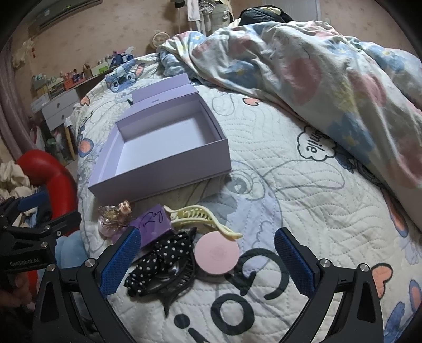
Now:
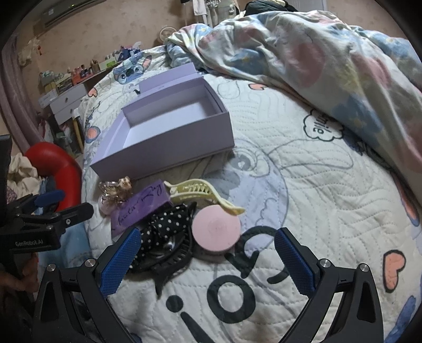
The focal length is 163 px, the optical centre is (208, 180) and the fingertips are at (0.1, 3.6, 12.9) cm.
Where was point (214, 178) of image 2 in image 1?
[212, 202]
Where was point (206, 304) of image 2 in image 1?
[210, 320]
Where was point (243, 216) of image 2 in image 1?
[241, 240]
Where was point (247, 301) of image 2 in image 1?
[247, 316]
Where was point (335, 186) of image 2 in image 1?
[326, 207]
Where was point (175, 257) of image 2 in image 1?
[179, 280]
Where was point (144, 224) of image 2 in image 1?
[148, 249]
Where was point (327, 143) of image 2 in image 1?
[320, 163]
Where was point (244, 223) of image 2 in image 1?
[242, 246]
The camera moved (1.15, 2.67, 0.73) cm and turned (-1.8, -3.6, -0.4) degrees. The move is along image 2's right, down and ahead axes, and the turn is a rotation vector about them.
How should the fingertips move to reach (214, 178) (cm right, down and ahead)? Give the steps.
Same point in image 1: (212, 202)
Lens distortion: small
Without the rotation = (212, 202) rotated by (1.8, 3.6, 0.4) degrees = (222, 197)
Shift in y = 197 - 178 = 19 px
Pixels from centre = 197 - 180 = 17 px
Depth = (focal length * move down - pixels from centre * move ahead) / shift = (163 * 2.67 - 17 * 0.73) / 19 = (435.21 - 12.41) / 19 = 422.8 / 19 = 22.3 cm
Right of the camera = (x - centre x) * depth / focal length = (214 - 208) * 22.3 / 163 = 0.8 cm
Down from the camera = (y - centre y) * depth / focal length = (178 - 180) * 22.3 / 163 = -0.3 cm
From the fingertips = (right, down, depth) - fingertips = (0.8, -0.3, 22.3) - (0.1, 3.6, 12.9) = (0.7, -3.9, 9.4) cm
Is that point where the fingertips would close? no
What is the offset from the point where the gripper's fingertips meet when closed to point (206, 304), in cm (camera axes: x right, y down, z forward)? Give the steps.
Same point in image 1: (210, 320)
Lens distortion: too large to triangulate
Depth ~ 12.3 cm
Right of the camera ~ -0.2 cm
Down from the camera ~ 11.9 cm
From the fingertips = (right, down, depth) - fingertips = (-0.2, 11.9, 12.3) - (0.1, 3.6, 12.9) = (-0.3, 8.3, -0.6) cm
Is that point where the fingertips would close? no
